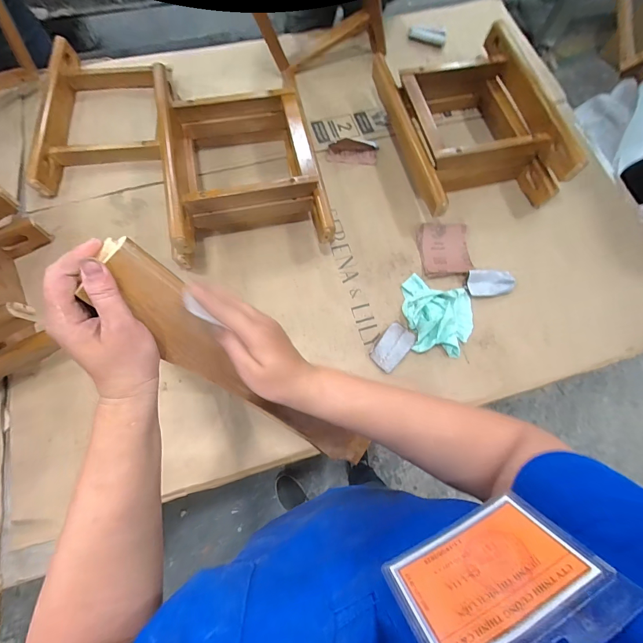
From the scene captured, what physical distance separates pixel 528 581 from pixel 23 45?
143.4 cm

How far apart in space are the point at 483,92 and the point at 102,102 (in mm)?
1071

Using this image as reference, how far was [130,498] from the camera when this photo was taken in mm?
285

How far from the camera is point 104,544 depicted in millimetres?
270

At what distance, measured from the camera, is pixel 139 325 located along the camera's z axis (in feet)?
0.887

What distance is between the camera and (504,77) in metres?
0.897

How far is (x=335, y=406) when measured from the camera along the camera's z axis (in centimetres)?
33.3

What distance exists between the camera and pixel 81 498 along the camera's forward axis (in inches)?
10.86

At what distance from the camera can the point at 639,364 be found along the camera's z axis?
1.379 m

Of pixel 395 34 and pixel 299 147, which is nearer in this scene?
pixel 299 147

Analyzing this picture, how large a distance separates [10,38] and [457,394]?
1.405 meters

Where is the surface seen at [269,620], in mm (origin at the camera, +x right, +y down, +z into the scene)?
(-31, 176, 201)

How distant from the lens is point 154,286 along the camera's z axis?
29.1 centimetres

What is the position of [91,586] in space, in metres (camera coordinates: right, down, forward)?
(-0.176, 0.203, 0.260)

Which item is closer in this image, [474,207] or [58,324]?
[58,324]

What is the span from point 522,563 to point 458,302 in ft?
2.177

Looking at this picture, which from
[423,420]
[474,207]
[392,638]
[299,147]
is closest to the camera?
[392,638]

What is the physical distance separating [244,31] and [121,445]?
90.12 inches

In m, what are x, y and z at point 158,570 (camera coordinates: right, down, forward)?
(-0.148, 0.226, 0.309)

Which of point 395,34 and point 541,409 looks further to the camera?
point 541,409

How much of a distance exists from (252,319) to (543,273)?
0.776m

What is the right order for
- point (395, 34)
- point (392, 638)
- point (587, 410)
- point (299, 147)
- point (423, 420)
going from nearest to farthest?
point (392, 638)
point (423, 420)
point (299, 147)
point (395, 34)
point (587, 410)

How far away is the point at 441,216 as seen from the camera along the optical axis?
849mm
